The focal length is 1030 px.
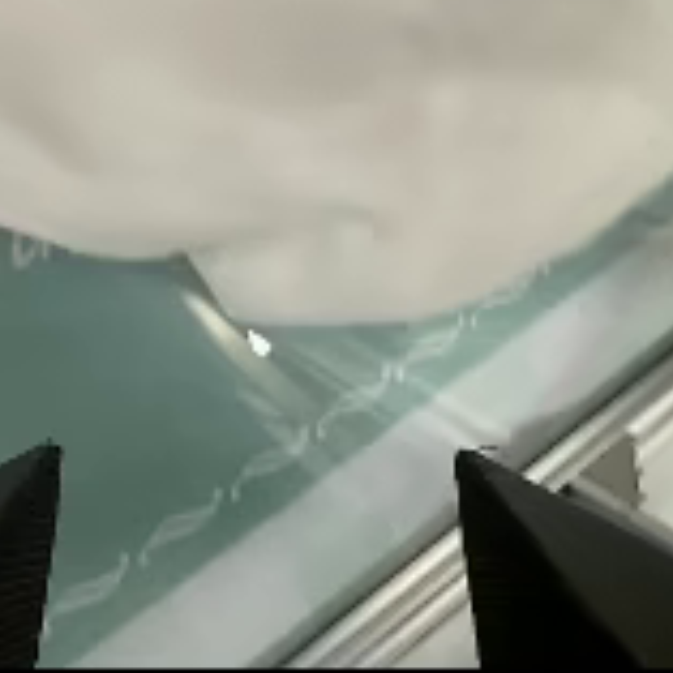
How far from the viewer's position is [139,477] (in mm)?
304

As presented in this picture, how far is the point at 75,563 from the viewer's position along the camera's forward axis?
0.30 m

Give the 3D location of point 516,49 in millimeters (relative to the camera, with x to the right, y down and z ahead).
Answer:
(56, -90, 326)

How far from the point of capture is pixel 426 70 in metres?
0.31

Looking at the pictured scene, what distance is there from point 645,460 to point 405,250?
6.86 inches

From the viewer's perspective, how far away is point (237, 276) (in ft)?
0.98

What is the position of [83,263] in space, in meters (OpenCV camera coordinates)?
(-0.068, -0.020, 0.274)

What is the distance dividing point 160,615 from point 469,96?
18.9 cm

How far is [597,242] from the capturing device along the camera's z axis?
389 millimetres

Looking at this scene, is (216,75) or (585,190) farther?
(585,190)

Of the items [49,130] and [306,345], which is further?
[306,345]

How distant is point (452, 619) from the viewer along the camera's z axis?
39.8 cm

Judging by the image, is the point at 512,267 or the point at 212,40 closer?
the point at 212,40

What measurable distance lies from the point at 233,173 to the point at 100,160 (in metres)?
0.04

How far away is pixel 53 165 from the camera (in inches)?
10.01

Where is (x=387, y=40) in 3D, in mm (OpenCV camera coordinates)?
(15, -85, 295)

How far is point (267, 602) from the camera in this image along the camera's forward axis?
0.35m

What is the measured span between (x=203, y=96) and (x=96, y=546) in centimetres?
13.5

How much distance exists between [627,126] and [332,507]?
0.552ft

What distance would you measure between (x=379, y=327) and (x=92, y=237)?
0.11 meters

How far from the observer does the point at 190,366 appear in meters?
0.30
